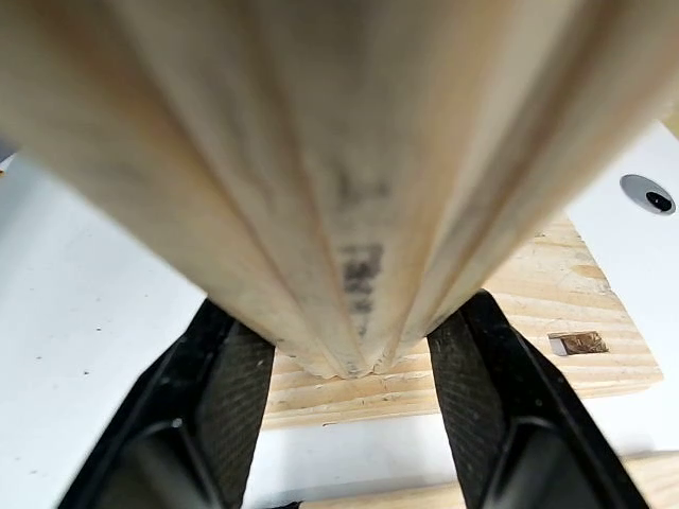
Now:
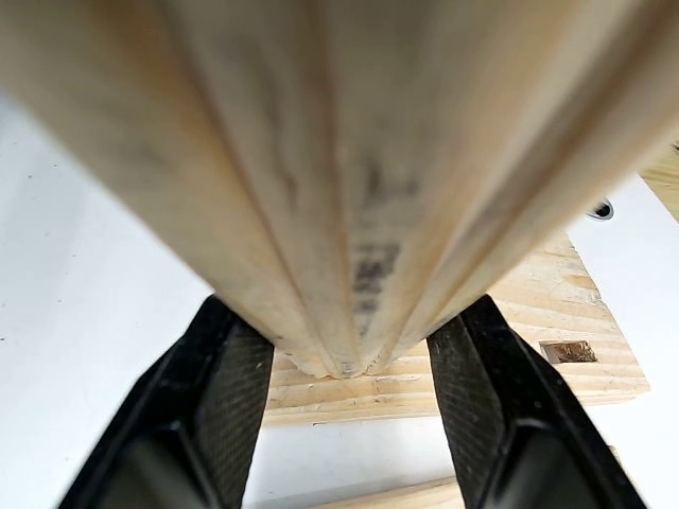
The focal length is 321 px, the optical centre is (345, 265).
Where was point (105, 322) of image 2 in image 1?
[179, 321]
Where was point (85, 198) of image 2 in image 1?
hidden
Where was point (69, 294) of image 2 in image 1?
[147, 294]
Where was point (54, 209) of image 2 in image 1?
hidden
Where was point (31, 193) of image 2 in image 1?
hidden
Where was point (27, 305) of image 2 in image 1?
[111, 304]
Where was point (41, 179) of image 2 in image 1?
hidden
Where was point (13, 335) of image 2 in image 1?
[100, 331]
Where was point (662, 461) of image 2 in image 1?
out of view
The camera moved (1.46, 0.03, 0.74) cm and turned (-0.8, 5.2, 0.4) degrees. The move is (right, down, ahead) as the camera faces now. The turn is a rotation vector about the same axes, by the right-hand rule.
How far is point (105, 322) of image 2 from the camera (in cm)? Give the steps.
In image 1: (179, 321)
Lens distortion: small
Corrected for the turn = (179, 321) rotated by (0.8, -5.2, -0.4) degrees = (141, 321)
Parallax in x = 141 - 105 = 36 px
Pixels from centre = 141 - 345 = -204 px
Depth = (focal length * move right - pixels from centre * move ahead) / parallax = (321 * 1.46 - (-204) * 0.74) / 36 = (468.66 - (-150.96)) / 36 = 619.62 / 36 = 17.2 cm
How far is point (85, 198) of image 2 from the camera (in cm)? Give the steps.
In image 1: hidden, so can't triangulate
Depth: about 20.9 cm
